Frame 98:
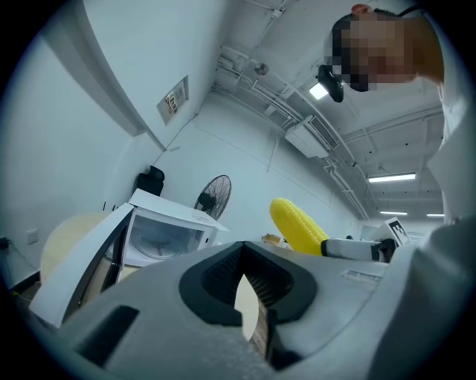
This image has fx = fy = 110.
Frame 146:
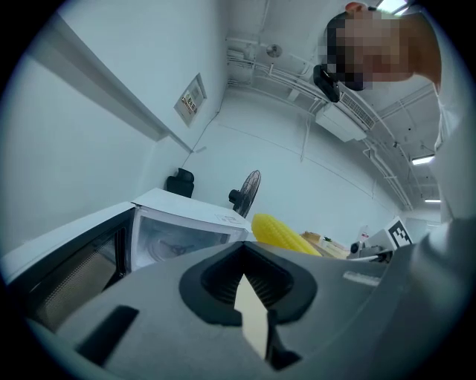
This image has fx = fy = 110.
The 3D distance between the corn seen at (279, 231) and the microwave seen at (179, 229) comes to 56 centimeters.
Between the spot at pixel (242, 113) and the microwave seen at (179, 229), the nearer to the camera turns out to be the microwave seen at (179, 229).
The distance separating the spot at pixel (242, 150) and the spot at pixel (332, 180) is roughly 189 centimeters.
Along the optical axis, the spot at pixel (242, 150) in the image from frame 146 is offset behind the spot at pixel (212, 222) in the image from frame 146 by 148 centimeters.
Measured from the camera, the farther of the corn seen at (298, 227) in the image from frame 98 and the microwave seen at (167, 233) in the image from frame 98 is the microwave.
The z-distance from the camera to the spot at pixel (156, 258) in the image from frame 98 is 34 centimeters.
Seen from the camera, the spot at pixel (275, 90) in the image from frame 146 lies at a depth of 175 centimeters.
